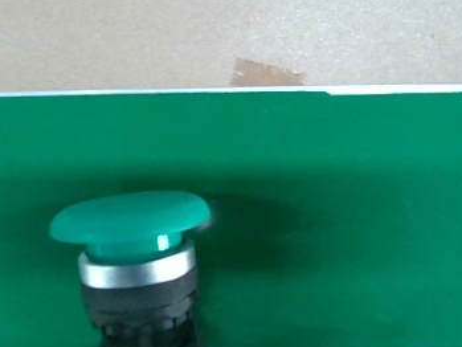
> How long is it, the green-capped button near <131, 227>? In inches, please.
1.5in
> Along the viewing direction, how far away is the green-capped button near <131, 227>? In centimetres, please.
12.6cm
